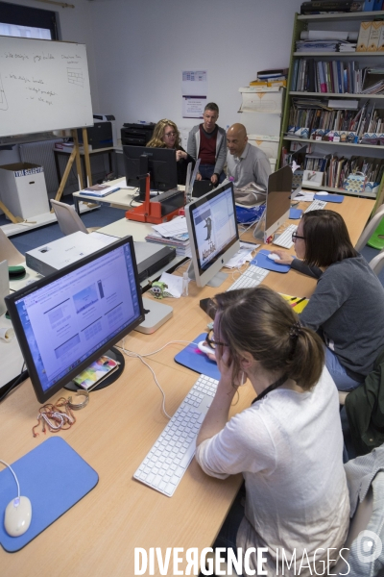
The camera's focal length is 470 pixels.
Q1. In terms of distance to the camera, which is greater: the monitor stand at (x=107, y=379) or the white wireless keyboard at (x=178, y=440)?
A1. the monitor stand

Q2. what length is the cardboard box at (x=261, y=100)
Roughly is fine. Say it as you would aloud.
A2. thirty-seven centimetres

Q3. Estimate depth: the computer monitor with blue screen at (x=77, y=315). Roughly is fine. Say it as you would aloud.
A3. one hundred thirty-two centimetres

